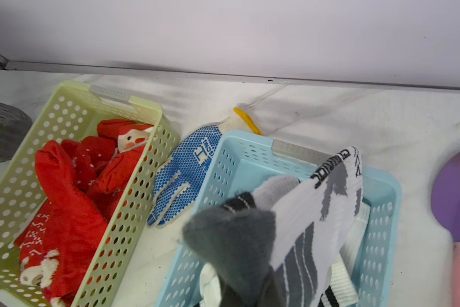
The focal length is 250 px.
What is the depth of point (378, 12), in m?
0.303
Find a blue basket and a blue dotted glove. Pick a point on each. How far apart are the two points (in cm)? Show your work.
Blue basket: at (246, 162), depth: about 38.3 cm
Blue dotted glove: at (181, 174), depth: about 39.3 cm
Gap across the image: about 10.3 cm
Depth gap = 39.3 - 38.3 = 1.0 cm
Straight-line distance = sqrt(gap across the image^2 + depth gap^2) = sqrt(10.3^2 + 1.0^2) = 10.3 cm
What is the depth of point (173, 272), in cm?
27.6
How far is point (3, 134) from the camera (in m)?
0.447
